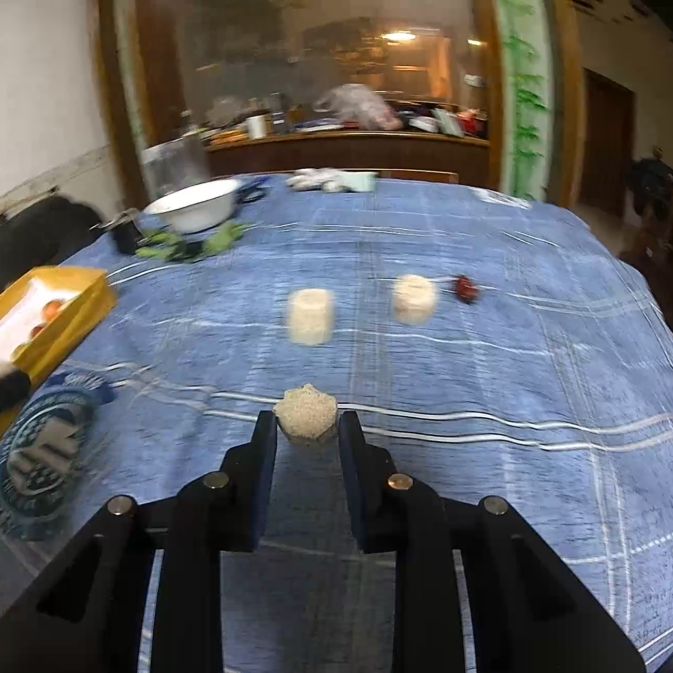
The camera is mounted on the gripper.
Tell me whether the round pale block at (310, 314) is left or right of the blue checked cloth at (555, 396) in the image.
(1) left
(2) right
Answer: 1
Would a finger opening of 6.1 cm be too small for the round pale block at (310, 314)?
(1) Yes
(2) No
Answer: 2
